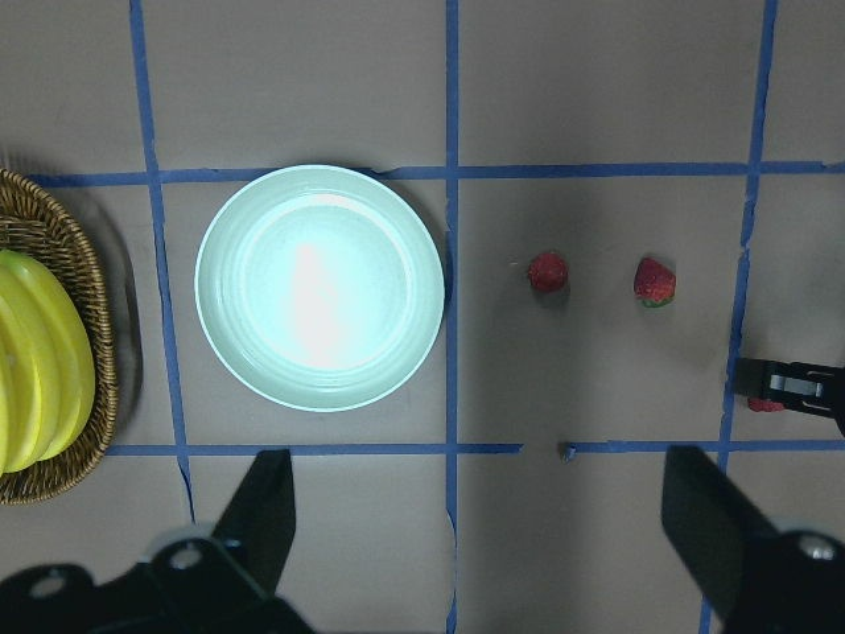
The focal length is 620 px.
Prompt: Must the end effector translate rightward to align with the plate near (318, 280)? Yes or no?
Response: no

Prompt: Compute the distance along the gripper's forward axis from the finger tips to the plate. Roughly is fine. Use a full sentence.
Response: Looking down the gripper's axis, the fingertips are behind the plate by 34 centimetres.

